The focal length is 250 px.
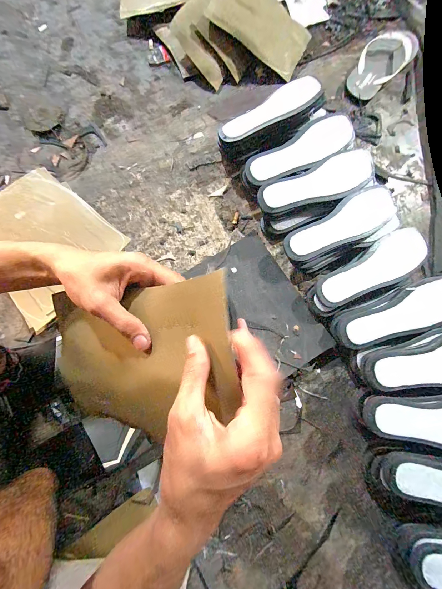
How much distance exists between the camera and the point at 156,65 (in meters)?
0.70

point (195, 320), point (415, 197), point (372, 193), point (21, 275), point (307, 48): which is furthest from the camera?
point (307, 48)

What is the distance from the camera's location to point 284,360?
1.660 ft

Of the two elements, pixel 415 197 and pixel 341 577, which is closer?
pixel 341 577

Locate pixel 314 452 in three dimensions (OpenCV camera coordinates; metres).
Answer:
(0.182, 0.307, 0.494)

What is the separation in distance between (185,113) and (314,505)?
94.9 cm

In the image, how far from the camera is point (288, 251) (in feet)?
1.70

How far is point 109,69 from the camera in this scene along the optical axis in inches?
27.86

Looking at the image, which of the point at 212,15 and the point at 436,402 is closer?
the point at 436,402

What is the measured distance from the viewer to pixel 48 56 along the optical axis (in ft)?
2.30

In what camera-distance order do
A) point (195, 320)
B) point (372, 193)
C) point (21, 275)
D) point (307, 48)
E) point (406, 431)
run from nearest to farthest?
point (195, 320), point (21, 275), point (406, 431), point (372, 193), point (307, 48)

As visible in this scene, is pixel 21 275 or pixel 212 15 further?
pixel 212 15

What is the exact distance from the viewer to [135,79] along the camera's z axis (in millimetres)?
715

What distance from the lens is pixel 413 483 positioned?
0.41m

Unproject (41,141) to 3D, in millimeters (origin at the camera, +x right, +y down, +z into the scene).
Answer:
(-456, -389, 647)

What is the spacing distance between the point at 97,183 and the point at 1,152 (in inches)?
11.14

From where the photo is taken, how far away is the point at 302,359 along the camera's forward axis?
19.84 inches

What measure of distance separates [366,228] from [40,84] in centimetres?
90.2

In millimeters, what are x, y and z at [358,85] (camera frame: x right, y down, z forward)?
(338, -514, 624)

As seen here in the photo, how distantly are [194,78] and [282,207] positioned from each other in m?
0.50

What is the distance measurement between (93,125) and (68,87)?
14.3cm

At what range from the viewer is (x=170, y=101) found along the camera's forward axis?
692mm

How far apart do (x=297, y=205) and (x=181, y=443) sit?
1.619ft
